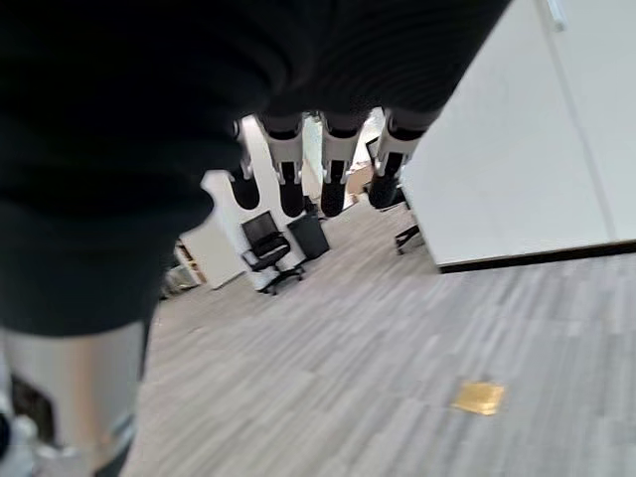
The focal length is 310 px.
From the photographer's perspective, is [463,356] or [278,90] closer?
[278,90]

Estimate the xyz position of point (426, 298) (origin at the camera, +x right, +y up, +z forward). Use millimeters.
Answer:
(594, -216, 1508)

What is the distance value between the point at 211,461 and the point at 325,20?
4.738ft

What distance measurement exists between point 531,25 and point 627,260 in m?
0.894

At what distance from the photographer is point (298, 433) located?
1.104 metres

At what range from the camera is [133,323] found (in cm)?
8.4

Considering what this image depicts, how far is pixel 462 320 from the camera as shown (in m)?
1.243

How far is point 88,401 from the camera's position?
0.085 meters

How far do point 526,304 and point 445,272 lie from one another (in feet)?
1.670

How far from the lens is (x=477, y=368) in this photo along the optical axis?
1.008 metres

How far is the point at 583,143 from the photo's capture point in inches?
43.55

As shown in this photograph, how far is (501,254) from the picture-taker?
58.12 inches

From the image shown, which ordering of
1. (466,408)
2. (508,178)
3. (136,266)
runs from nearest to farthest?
1. (136,266)
2. (466,408)
3. (508,178)

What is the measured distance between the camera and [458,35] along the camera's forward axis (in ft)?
0.228

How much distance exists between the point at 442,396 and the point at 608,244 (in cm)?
91.0

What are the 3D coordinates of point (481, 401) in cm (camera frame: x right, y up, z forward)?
(50.7, -42.2, 89.6)

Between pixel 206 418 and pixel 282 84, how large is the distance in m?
1.653

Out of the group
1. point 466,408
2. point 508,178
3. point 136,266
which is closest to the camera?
point 136,266

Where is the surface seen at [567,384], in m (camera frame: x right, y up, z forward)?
(0.702, -0.346, 0.829)

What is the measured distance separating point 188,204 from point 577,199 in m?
1.572

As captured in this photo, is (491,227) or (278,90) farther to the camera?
(491,227)

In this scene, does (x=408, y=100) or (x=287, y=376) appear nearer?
(x=408, y=100)

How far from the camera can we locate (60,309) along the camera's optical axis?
0.070 m
